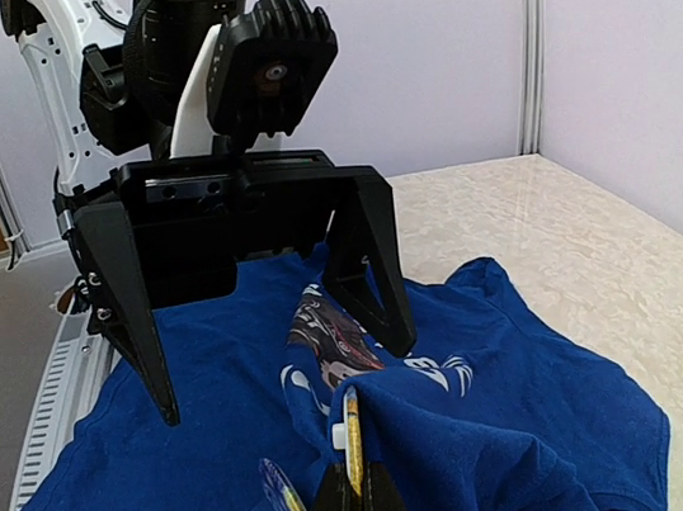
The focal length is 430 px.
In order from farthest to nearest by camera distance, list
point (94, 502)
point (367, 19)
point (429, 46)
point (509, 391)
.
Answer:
point (429, 46)
point (367, 19)
point (509, 391)
point (94, 502)

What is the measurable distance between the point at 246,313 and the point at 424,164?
0.508 m

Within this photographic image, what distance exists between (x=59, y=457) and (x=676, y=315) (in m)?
0.618

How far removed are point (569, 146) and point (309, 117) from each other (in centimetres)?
49.6

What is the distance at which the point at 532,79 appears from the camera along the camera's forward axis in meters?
0.762

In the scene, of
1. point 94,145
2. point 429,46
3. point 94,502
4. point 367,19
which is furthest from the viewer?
point 429,46

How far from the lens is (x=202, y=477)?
0.916 feet

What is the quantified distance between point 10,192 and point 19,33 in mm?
359

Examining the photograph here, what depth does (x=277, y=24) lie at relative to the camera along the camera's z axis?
110 millimetres

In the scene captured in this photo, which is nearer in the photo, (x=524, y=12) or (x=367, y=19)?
(x=367, y=19)

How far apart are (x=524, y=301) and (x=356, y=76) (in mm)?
466

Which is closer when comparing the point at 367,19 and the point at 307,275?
the point at 307,275

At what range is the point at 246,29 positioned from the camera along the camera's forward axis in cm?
11.0

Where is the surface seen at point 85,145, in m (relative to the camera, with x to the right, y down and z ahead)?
(-0.270, -0.116, 0.392)

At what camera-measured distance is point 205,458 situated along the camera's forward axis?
294 mm

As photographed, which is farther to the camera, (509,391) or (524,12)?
(524,12)

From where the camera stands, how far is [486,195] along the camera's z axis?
0.655 m

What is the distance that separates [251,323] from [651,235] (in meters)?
0.552

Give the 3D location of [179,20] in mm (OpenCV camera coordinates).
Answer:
(-80, -115, 181)

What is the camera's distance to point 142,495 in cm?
26.3

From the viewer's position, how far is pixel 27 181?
1.897 feet

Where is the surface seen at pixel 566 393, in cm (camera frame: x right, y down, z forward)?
(18.4, 11.3, 30.9)

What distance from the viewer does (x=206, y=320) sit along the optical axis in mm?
434
